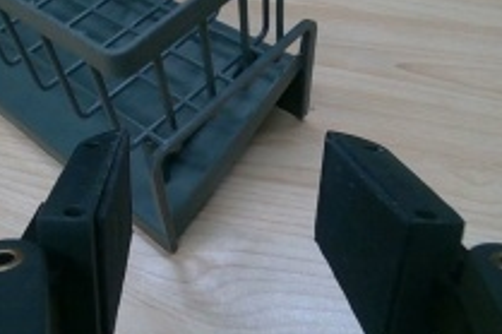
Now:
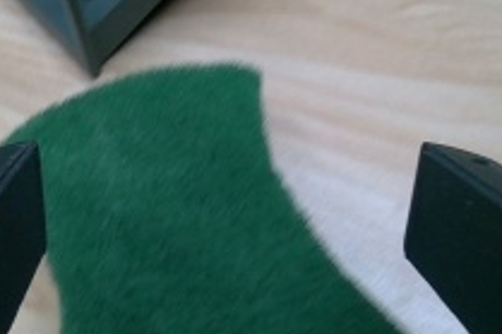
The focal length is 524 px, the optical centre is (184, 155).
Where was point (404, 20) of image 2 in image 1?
[198, 293]
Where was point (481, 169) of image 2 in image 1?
on the gripper
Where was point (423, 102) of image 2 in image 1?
out of view
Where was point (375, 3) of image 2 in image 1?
[173, 275]
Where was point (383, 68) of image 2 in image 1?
out of view
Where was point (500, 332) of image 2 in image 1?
on the gripper
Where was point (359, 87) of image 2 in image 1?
out of view
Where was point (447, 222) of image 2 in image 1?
on the gripper
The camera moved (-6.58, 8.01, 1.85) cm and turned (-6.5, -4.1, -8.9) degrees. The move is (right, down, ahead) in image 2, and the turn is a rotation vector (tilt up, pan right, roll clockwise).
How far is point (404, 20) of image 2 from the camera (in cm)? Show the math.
Match in image 1: (198, 293)
Lens distortion: small
Corrected for the turn = (198, 293) rotated by (6.5, 4.1, 8.9) degrees = (218, 235)
Disparity in y = 235 − 20 = 215 px
Pixels from centre = 235 − 155 = 80 px
Depth = (focal length × move down − pixels from centre × move ahead) / disparity = (524 × 8.01 − 80 × 1.85) / 215 = (4197.24 − 148) / 215 = 4049.24 / 215 = 18.8 cm
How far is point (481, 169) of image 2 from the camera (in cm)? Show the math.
Match in image 1: it moves with the camera, so can't triangulate
Depth by eye ≈ 8.5 cm
